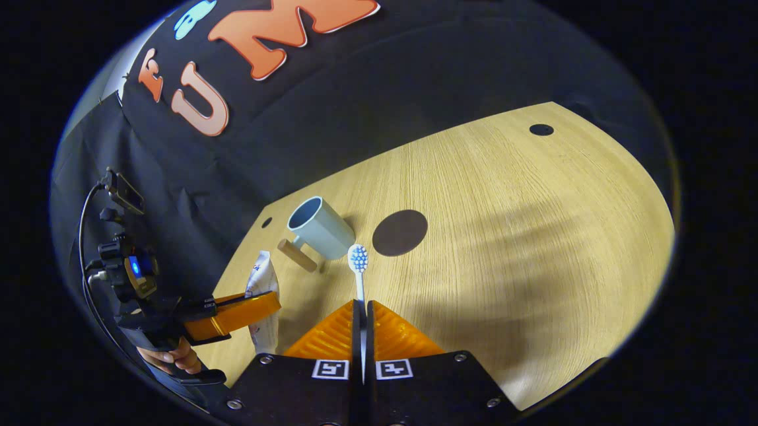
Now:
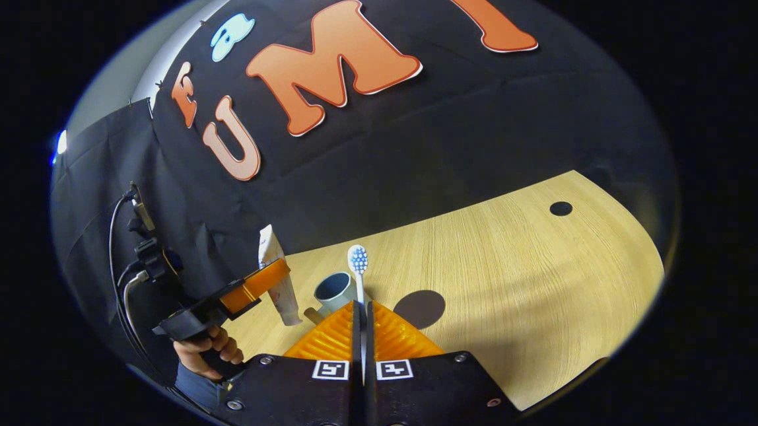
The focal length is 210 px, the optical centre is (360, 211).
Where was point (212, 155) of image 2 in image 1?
[182, 120]
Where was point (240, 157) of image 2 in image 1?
[209, 113]
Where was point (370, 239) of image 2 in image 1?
[347, 170]
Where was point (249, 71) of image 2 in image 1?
[211, 37]
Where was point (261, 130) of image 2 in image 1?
[225, 82]
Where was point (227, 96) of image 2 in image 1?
[191, 62]
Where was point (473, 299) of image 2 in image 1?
[456, 213]
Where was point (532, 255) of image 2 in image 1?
[516, 170]
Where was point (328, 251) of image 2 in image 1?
[306, 191]
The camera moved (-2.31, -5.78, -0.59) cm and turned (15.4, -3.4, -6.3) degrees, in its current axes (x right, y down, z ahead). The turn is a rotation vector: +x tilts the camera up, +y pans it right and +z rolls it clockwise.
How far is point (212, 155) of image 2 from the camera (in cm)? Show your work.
Same point in image 1: (182, 120)
Lens distortion: too large to triangulate
Estimated depth ≈ 61.5 cm
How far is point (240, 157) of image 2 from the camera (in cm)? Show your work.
Same point in image 1: (209, 113)
Lens distortion: too large to triangulate
Estimated depth ≈ 56.0 cm
